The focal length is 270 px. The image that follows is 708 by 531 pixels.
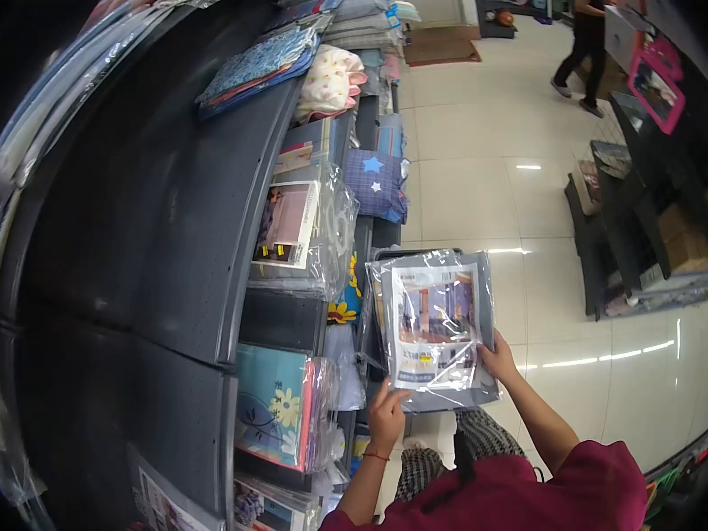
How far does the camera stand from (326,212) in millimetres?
618

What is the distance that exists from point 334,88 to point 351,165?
31.1 centimetres

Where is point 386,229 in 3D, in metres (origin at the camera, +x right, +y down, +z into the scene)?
(0.173, -0.191, 1.434)

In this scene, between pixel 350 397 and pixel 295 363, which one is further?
pixel 350 397

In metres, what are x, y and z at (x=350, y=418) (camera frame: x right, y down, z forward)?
(-0.011, 0.557, 0.873)

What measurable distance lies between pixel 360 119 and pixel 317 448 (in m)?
1.44

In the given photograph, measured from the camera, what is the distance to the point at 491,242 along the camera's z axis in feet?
4.06

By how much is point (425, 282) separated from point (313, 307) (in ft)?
0.99

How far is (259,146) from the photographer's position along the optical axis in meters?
0.48

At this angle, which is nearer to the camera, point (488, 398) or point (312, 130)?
point (488, 398)

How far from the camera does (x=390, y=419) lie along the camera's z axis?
43.2cm

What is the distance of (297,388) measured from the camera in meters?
0.54

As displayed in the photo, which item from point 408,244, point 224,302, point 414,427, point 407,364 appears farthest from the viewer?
point 408,244

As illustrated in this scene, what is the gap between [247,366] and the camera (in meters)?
0.59

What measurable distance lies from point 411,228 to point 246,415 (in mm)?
1383

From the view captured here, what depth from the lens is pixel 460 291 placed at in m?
0.58

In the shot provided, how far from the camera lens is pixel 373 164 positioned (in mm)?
1000

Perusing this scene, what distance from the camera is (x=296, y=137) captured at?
90.5cm

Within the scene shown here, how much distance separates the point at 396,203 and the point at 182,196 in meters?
0.74

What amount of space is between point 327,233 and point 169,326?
0.39 meters

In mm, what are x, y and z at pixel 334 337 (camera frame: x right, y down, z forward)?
(-66, 251, 918)

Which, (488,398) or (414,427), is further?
(414,427)

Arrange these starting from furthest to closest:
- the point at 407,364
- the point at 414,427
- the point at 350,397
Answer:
the point at 414,427 → the point at 350,397 → the point at 407,364
